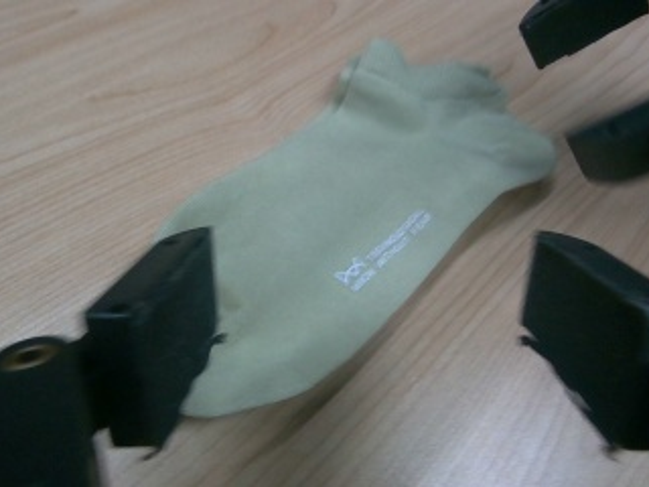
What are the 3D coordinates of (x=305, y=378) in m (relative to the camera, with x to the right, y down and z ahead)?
(-0.006, 0.043, 0.141)

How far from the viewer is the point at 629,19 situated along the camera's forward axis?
15.5 centimetres

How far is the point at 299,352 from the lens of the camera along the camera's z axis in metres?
0.145

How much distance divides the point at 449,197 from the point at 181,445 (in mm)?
126

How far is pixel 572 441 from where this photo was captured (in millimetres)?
142

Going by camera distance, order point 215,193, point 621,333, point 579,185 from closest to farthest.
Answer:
point 621,333, point 215,193, point 579,185

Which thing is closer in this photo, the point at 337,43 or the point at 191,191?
the point at 191,191

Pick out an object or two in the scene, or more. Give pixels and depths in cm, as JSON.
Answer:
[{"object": "sock", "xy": [337, 234], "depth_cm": 16.4}]

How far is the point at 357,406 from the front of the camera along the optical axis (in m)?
0.139

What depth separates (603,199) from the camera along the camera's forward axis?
19.8 cm

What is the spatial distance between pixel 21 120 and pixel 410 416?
7.36 inches

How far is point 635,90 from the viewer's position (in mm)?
244

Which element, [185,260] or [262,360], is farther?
[262,360]

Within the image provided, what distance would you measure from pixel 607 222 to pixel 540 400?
0.092 metres

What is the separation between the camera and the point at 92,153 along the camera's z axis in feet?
0.573

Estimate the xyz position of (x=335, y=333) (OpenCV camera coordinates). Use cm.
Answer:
(0.4, 3.1, 14.9)

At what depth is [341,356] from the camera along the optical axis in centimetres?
14.6

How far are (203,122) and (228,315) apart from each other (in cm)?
8.9
